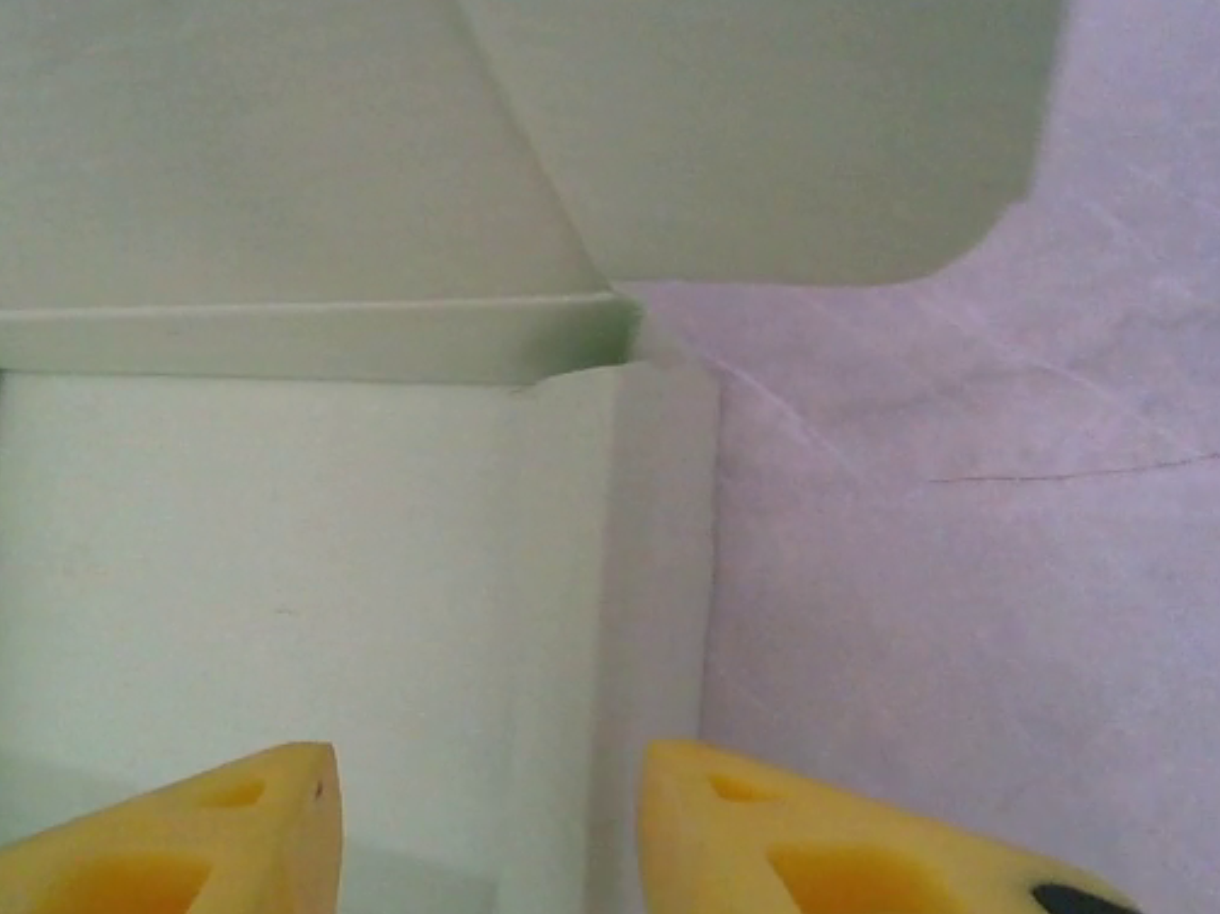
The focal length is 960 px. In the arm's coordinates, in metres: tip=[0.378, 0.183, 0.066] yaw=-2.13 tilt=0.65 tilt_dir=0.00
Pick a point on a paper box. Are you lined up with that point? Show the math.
Paper box: pixel (268, 578)
Spot straight below the gripper: (551, 744)
Error right in the picture ≈ -0.062 m
Error up in the picture ≈ 0.016 m
Picture right, in the arm's axes = (cos(yaw), sin(yaw)) = (cos(-2.13), sin(-2.13)) = (-0.531, -0.848)
Picture up, in the arm's axes = (-sin(yaw), cos(yaw)) = (0.848, -0.531)
Move = error right * picture right + error up * picture up = -0.062 * (-0.531, -0.848) + 0.016 * (0.848, -0.531) = (0.046, 0.044) m
Target = tip + move = (0.378, 0.183) + (0.046, 0.044) = (0.424, 0.227) m
Length of the move = sqrt(0.046^2 + 0.044^2) = 0.064 m
Lined up (within 0.02 m)? 0.064 >= 0.02, so no
